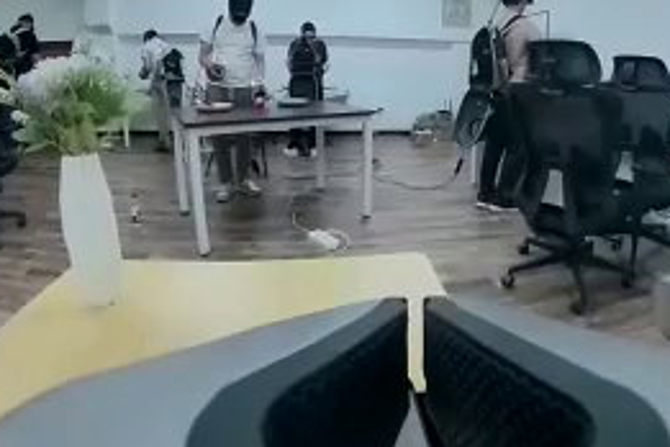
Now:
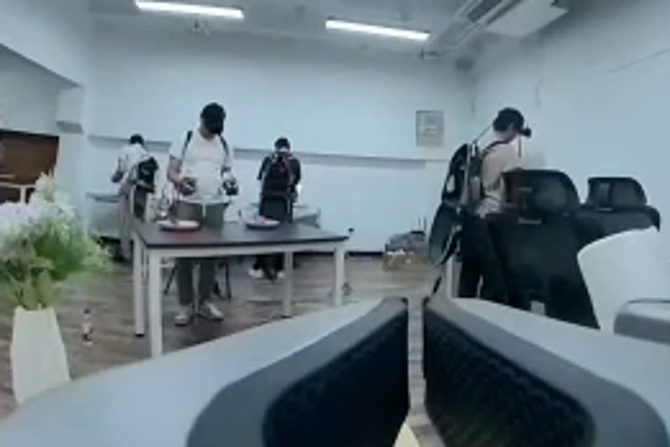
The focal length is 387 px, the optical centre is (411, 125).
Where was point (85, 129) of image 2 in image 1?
[114, 29]
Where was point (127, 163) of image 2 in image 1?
[151, 60]
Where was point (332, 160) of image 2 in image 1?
[358, 42]
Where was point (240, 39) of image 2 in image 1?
out of view
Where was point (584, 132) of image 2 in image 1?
[614, 10]
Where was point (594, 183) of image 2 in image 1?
[619, 61]
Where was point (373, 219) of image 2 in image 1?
[400, 99]
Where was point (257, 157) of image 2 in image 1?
[284, 42]
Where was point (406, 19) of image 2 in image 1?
out of view
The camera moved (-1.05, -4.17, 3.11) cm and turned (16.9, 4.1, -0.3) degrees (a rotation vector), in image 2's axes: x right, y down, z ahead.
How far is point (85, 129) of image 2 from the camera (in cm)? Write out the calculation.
Same point in image 1: (114, 29)
Lens distortion: too large to triangulate
Estimated depth ~ 289.6 cm
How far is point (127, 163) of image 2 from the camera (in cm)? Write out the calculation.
Same point in image 1: (151, 60)
Lens distortion: too large to triangulate
Estimated depth ~ 259.7 cm
